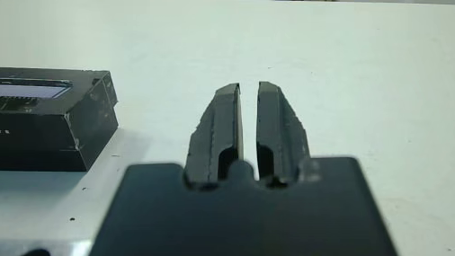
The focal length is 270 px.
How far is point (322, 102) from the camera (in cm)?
24.6
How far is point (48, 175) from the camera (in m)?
0.164
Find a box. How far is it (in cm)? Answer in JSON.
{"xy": [32, 126], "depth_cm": 14.8}
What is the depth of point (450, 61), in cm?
33.7
